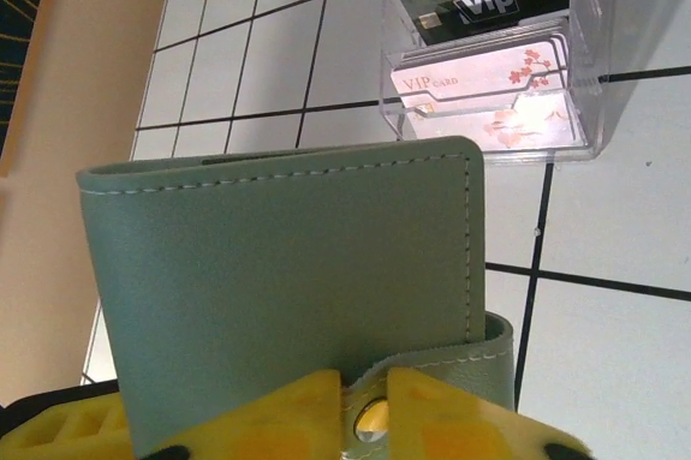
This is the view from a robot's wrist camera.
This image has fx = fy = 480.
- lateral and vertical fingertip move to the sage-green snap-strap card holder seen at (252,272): Left: 2.0 cm, then up: 2.7 cm.
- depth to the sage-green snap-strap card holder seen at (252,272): 8.4 cm.
